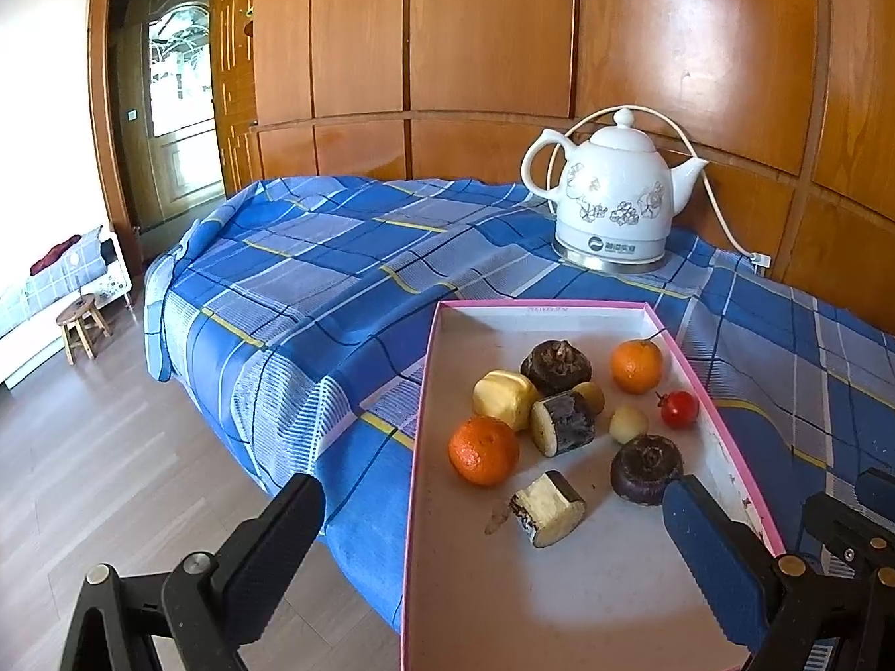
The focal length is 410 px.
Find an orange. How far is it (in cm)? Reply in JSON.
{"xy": [483, 446], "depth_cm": 21.0}
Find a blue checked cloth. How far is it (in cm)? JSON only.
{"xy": [291, 309], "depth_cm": 38.8}
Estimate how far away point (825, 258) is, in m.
0.46
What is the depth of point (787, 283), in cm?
51.4
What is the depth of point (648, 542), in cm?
19.6
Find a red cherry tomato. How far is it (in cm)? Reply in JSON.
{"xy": [678, 407], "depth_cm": 25.5}
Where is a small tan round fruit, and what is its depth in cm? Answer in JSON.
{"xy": [627, 422], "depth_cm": 24.4}
